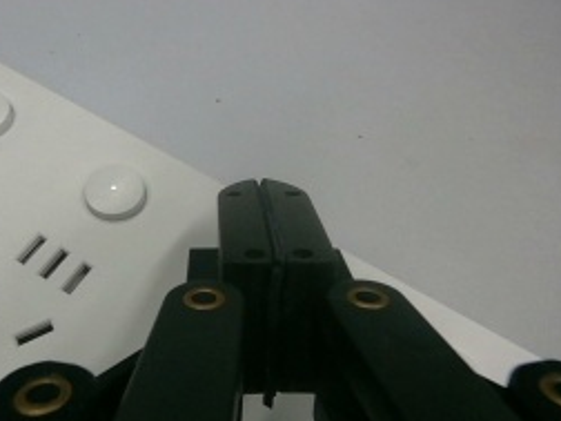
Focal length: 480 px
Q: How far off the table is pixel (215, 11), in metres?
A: 0.000
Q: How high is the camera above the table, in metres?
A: 0.128
